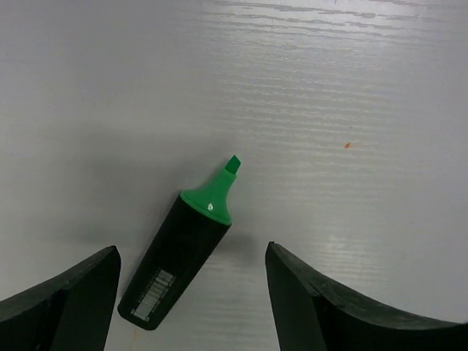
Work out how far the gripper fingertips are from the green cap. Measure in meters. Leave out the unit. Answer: 0.025
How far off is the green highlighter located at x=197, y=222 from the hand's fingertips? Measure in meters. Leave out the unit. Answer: 0.014
